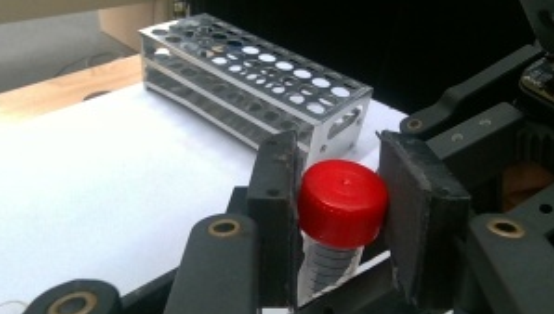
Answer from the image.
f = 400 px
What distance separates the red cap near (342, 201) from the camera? Approx. 9.5 cm.
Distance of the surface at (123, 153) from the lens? Approx. 39.5 cm.
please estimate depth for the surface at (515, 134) Approx. 12.6 cm.
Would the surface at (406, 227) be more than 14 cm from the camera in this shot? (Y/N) N.
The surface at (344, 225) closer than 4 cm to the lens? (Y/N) N.
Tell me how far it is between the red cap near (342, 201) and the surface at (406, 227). Approx. 1.6 cm.
